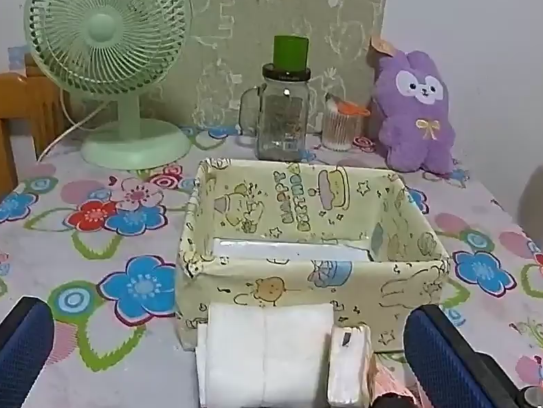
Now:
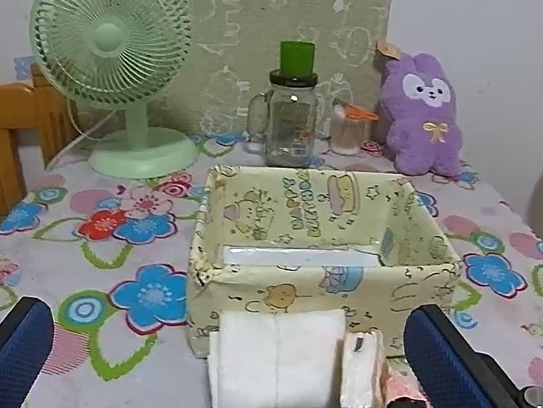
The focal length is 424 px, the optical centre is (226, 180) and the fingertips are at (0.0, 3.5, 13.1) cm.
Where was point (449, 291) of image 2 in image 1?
[438, 288]
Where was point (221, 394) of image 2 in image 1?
[209, 386]
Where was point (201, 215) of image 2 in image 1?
[191, 207]
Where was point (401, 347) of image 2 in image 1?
[392, 344]
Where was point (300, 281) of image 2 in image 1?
[289, 274]
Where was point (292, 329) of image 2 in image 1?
[280, 323]
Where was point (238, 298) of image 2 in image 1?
[226, 291]
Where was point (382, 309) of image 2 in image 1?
[370, 304]
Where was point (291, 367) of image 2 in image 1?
[279, 360]
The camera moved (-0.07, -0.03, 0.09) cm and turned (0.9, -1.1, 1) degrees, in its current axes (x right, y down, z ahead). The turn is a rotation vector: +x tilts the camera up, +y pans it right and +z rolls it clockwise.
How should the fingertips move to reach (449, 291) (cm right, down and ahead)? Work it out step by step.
Match in image 1: (438, 288)
Lens distortion: too large to triangulate
Depth ~ 27.1 cm
Right of the camera ~ 16.2 cm
Down from the camera ~ 8.1 cm
From the fingertips = (right, down, depth) - fingertips = (16.2, 8.1, 27.1) - (0.0, 3.5, 13.1) = (16.2, 4.6, 14.0) cm
Between the fingers? no
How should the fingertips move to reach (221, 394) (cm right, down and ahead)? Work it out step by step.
Match in image 1: (209, 386)
Lens distortion: too large to triangulate
Depth ~ 23.1 cm
Right of the camera ~ -0.3 cm
Down from the camera ~ 12.8 cm
From the fingertips = (right, down, depth) - fingertips = (-0.3, 12.8, 23.1) - (0.0, 3.5, 13.1) = (-0.3, 9.3, 10.0) cm
Between the fingers? no
